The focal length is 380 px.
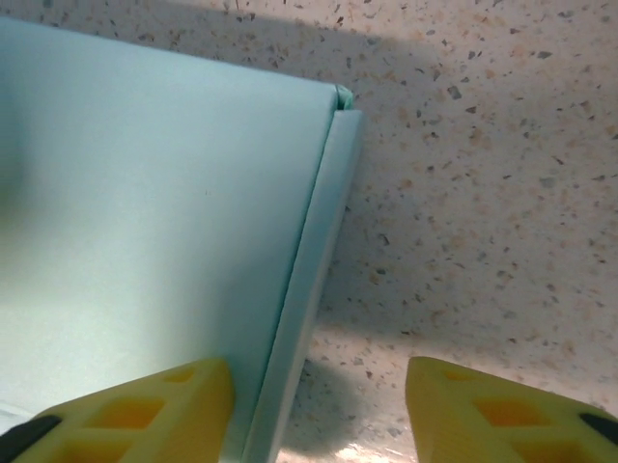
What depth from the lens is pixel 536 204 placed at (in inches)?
4.61

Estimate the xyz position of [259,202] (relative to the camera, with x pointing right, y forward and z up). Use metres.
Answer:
(-0.013, 0.093, 0.008)

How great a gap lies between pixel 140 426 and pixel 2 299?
0.226ft

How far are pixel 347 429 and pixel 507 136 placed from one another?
0.110 m

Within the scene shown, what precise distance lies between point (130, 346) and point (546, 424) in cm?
9.5

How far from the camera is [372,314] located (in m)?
0.127

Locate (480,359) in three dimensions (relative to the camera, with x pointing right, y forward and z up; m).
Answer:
(0.055, 0.121, -0.040)

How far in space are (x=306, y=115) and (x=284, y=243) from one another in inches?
1.22

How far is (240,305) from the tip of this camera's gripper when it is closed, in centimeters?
2.5

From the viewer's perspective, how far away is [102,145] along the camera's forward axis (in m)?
0.101

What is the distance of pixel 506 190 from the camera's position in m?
0.118

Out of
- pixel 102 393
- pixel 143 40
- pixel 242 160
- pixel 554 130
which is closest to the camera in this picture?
pixel 102 393

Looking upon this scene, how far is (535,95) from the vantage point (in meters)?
0.116

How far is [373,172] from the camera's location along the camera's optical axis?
0.125 m

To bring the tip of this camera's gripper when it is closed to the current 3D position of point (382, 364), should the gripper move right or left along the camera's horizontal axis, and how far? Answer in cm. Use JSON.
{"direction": "right", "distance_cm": 2.3}

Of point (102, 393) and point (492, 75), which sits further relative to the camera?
point (492, 75)

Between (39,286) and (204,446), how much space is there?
6.9cm

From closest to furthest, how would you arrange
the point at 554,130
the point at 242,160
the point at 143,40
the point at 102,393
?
the point at 102,393 < the point at 242,160 < the point at 554,130 < the point at 143,40

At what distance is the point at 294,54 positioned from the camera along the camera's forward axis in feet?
0.420

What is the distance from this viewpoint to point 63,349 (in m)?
0.105

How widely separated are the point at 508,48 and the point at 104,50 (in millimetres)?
118

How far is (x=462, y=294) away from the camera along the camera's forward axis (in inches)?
4.79

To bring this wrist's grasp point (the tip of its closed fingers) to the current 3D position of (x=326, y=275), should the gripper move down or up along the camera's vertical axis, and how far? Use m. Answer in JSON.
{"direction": "up", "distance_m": 0.021}

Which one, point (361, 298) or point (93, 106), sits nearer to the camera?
point (93, 106)

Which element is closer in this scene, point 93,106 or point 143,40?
point 93,106

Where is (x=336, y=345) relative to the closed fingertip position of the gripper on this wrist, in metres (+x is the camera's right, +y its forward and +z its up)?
(0.008, 0.036, -0.003)

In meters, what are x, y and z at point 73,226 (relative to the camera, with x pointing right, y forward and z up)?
(-0.065, 0.104, 0.003)
